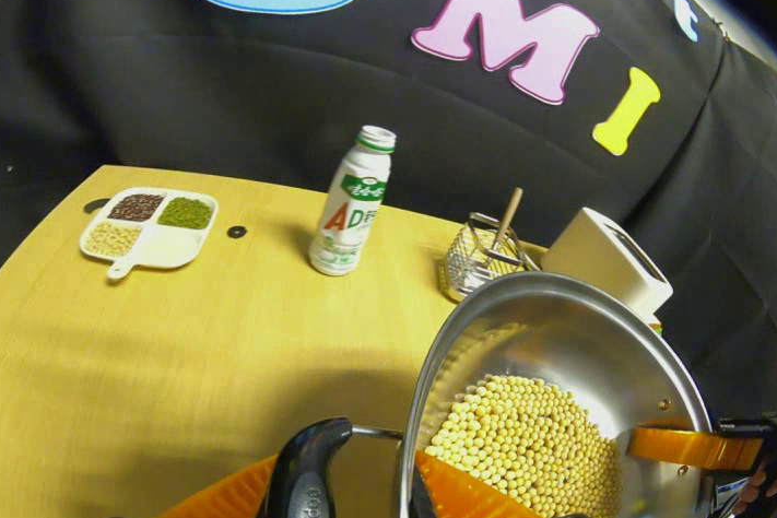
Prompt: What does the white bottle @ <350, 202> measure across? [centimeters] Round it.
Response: About 6cm

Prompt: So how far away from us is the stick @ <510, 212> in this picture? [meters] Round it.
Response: About 0.45m

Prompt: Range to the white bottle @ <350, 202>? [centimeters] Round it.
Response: About 36cm

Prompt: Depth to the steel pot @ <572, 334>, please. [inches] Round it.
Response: About 9in

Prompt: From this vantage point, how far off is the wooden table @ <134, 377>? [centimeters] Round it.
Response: About 26cm

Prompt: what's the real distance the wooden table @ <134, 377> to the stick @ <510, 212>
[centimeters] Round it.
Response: About 52cm

